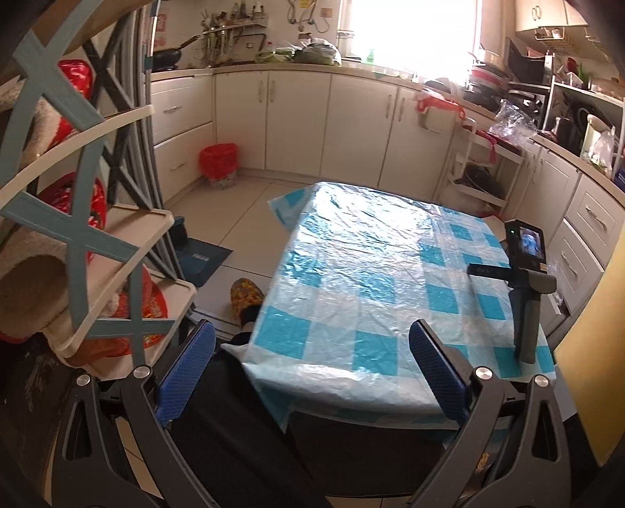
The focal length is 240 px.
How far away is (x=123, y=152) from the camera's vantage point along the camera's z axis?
0.267m

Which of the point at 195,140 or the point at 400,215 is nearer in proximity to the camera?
the point at 400,215

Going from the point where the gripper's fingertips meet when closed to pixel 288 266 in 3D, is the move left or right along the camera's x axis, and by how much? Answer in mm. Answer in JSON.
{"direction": "left", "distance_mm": 32}

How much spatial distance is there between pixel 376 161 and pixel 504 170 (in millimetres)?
811

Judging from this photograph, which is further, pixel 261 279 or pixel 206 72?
pixel 206 72

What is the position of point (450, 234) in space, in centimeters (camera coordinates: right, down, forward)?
(31.8, -4.6, 48.3)

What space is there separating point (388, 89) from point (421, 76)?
0.493 meters

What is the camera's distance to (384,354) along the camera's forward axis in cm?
26.0

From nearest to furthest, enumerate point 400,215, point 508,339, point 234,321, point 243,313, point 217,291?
1. point 508,339
2. point 400,215
3. point 243,313
4. point 234,321
5. point 217,291

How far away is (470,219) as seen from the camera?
55.0cm

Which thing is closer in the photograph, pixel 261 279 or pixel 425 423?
pixel 425 423

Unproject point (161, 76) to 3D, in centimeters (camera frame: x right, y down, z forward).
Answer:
(-71.2, -84.9, 74.5)

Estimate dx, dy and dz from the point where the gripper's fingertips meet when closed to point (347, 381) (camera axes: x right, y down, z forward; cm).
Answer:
(3.9, 10.1, 9.9)

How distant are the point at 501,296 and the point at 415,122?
44.48 inches

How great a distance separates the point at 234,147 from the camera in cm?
135.0

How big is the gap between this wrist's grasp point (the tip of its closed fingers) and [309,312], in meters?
0.172

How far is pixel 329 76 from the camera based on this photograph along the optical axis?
41.41 inches

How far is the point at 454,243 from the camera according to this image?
0.459 metres

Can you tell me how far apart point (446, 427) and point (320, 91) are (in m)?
1.464

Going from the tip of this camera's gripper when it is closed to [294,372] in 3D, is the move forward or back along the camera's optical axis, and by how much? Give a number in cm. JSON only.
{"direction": "forward", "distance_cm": 10.2}

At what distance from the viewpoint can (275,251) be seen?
40.73 inches

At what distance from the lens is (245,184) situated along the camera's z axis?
4.857 feet

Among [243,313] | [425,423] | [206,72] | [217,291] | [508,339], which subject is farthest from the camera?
[206,72]

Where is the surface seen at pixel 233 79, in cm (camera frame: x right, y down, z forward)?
(-47.5, -106.4, 113.1)

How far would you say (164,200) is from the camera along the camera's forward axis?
112.2cm

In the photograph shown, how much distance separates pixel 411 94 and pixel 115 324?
1465 millimetres

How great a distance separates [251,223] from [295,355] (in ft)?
3.302
